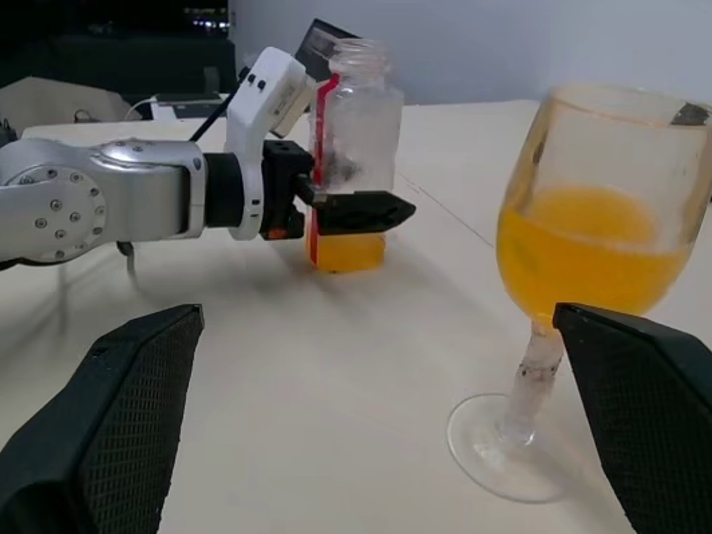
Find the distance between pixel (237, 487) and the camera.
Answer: 23.7 cm.
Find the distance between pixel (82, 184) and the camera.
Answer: 27.6 cm.
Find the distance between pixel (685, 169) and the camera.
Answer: 17.4 cm.
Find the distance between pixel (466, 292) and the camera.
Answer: 38.9 cm.
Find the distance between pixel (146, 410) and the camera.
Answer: 7.2 cm.
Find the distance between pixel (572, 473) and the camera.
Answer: 26.7 cm.
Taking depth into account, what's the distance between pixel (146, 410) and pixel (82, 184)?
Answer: ~24.6 cm
